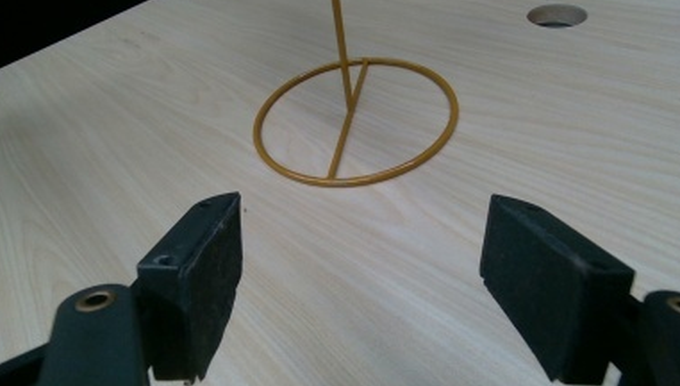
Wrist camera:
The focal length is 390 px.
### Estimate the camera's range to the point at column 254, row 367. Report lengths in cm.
Approximately 18.6 cm.

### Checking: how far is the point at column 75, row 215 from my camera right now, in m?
It's roughly 0.280 m from the lens.

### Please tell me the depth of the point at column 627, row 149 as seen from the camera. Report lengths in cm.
Close to 24.2 cm.

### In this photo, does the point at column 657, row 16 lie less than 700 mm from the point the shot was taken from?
Yes.

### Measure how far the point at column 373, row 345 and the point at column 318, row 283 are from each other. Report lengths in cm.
4.5 cm or so.

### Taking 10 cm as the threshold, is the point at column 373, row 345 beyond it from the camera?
Yes.

